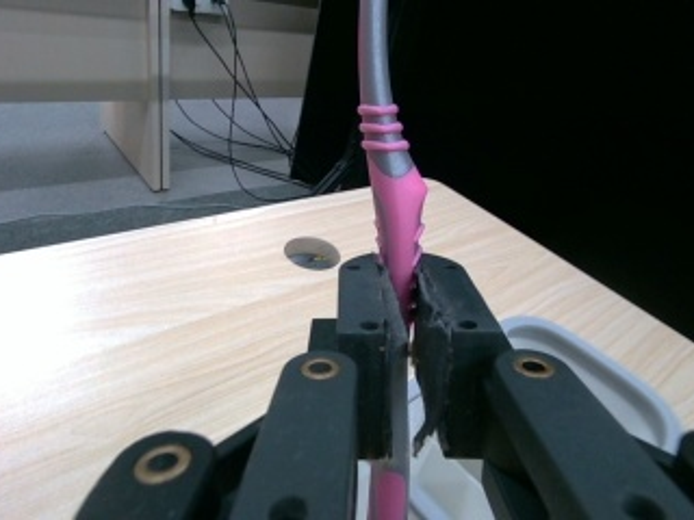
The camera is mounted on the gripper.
(1) What's the camera depth reading for the point at (x=679, y=271) (m)? Answer in JSON.
Solution: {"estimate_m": 0.75}
(2) how far is it the point at (x=152, y=150) to the point at (x=679, y=271)
I need it in m. Answer in JSON.
Solution: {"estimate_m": 1.48}
(3) Which one is closer to the lens, the point at (x=241, y=414) or the point at (x=504, y=412), in this image? Answer in JSON.
Solution: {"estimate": "point at (x=504, y=412)"}
(4) Taking depth into account, what's the distance between the point at (x=59, y=68) and the point at (x=24, y=92) (m)? Answer in JSON.
Solution: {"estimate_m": 0.11}
(5) Is the point at (x=135, y=196) farther from the camera than the point at (x=59, y=68)? Answer in JSON.
Solution: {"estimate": true}
(6) Which object lies further away from the lens, the point at (x=24, y=92) or the point at (x=152, y=150)? Answer in JSON.
Solution: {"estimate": "point at (x=152, y=150)"}
(7) How far do you reckon the point at (x=241, y=414) is from the point at (x=135, y=196) (m)? Answer in JSON.
Solution: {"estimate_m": 1.50}
